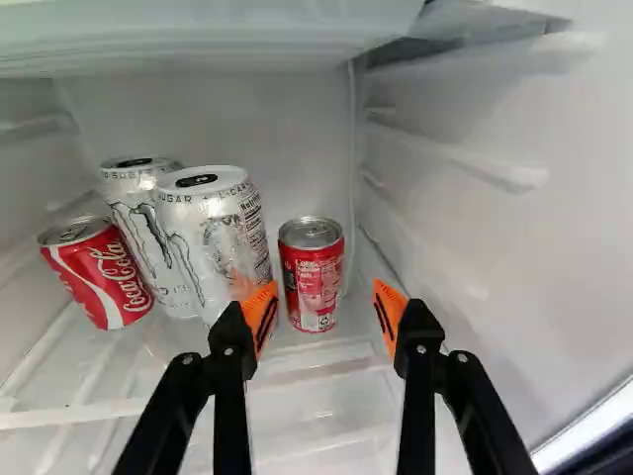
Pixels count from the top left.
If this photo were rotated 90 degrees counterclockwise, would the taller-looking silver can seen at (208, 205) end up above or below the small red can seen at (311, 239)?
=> below
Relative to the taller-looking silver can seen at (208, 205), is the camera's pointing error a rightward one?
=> yes
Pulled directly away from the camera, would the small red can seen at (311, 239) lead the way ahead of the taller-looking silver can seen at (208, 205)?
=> yes
